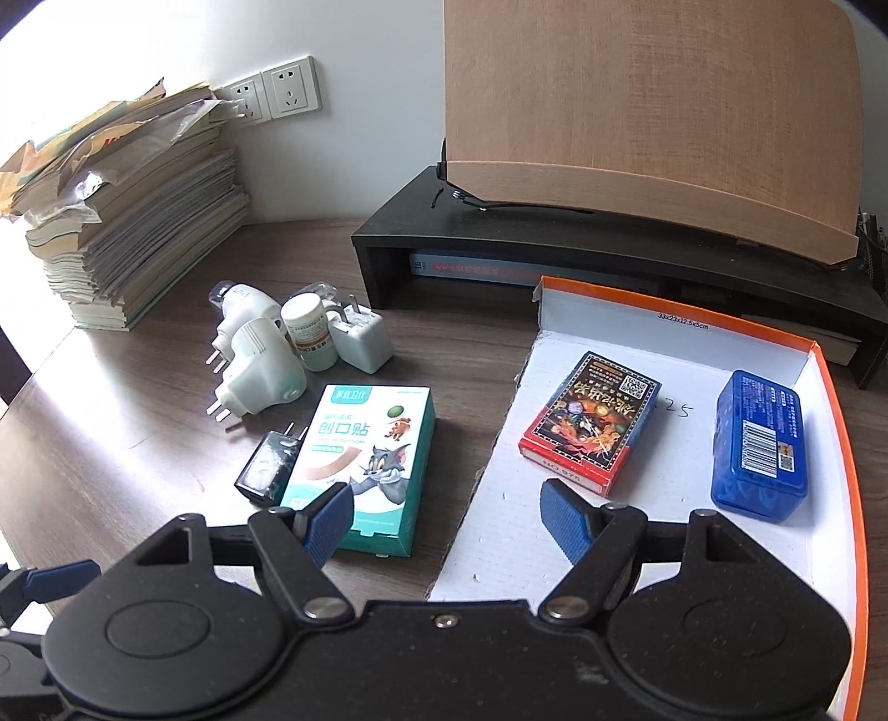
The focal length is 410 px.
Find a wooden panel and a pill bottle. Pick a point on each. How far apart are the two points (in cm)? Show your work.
Wooden panel: pixel (650, 106), depth ≈ 23.9 cm
Pill bottle: pixel (308, 333), depth ≈ 29.0 cm
Gap in the image plane ≈ 31.8 cm
Depth gap = 29.0 − 23.9 = 5.1 cm
Total distance = √(gap in the image plane² + depth gap²) = √(31.8² + 5.1²) = 32.2 cm
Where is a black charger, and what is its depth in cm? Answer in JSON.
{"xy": [267, 469], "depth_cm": 23.2}
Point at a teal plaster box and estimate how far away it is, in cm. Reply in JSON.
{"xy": [361, 463], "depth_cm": 21.7}
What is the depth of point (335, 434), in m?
0.23
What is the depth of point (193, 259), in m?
0.51
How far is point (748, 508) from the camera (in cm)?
18.3
